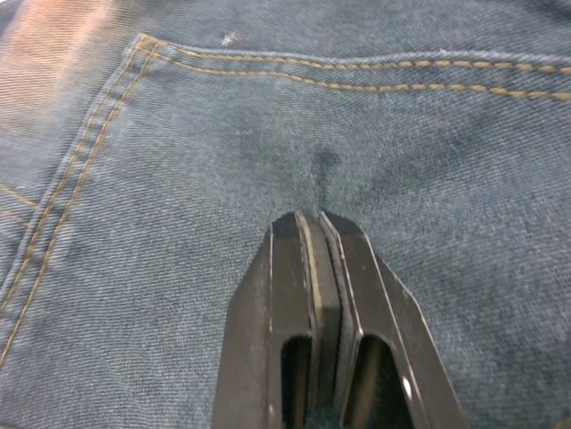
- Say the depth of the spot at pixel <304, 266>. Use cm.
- Roughly 6.7 cm.
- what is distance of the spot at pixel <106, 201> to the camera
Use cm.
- 11.6 cm, roughly.
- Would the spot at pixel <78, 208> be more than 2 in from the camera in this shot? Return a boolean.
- True
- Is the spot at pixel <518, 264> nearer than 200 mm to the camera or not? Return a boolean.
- True
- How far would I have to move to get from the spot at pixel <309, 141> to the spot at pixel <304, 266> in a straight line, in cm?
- Looks like 4.9 cm.
